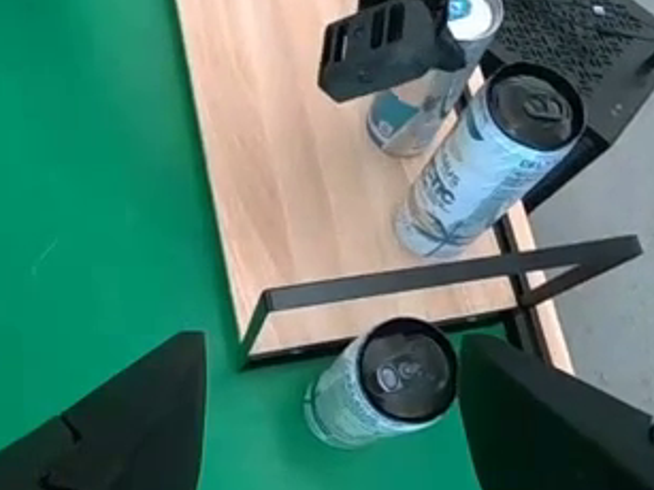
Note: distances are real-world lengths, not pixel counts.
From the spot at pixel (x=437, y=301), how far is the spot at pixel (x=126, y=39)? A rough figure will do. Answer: 33 cm
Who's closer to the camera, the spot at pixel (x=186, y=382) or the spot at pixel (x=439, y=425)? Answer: the spot at pixel (x=186, y=382)
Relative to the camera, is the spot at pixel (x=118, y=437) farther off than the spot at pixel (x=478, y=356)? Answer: no
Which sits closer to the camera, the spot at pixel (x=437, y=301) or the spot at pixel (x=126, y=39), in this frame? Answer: the spot at pixel (x=437, y=301)
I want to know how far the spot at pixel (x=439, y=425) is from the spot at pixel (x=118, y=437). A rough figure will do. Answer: 46 cm
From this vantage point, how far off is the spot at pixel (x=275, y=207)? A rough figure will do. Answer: 49 cm
